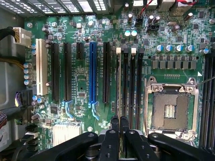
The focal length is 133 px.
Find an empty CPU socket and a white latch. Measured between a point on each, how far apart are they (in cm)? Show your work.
Empty CPU socket: at (169, 108), depth ≈ 19.4 cm
White latch: at (118, 50), depth ≈ 18.0 cm
Offset in the image plane ≈ 11.3 cm
Depth offset = 19.4 − 18.0 = 1.4 cm
Straight-line distance = √(offset in the image plane² + depth offset²) = √(11.3² + 1.4²) = 11.4 cm
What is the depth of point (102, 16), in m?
0.197
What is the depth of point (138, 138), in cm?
9.6
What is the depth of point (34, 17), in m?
0.208
